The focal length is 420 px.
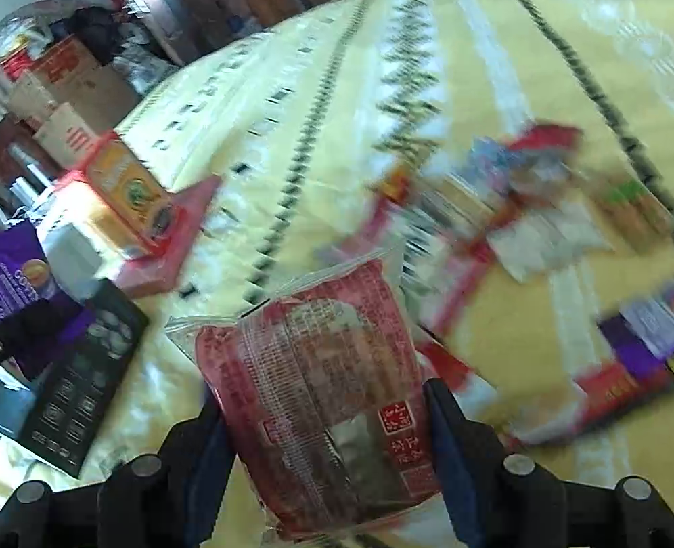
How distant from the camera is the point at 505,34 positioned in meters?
0.447

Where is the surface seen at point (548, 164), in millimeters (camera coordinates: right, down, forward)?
(154, -80, 268)

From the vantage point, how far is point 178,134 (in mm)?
760

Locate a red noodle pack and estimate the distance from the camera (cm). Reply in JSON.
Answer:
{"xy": [317, 406], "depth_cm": 10.2}

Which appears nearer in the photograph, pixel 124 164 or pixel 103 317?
pixel 103 317

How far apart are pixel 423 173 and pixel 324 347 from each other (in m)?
0.286

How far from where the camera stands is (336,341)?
0.103 metres

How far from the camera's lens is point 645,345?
164 millimetres

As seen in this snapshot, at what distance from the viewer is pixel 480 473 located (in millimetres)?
74

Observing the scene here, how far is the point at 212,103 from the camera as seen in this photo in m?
0.801

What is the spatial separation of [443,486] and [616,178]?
259mm

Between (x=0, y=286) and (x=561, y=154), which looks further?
(x=561, y=154)

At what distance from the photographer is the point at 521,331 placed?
0.716 ft

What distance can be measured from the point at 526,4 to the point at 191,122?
0.662 metres

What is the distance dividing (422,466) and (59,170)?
2091 millimetres

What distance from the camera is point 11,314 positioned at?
0.172 metres

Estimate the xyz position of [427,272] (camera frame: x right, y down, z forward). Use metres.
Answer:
(0.057, -0.001, 0.257)

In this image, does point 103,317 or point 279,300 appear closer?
point 279,300
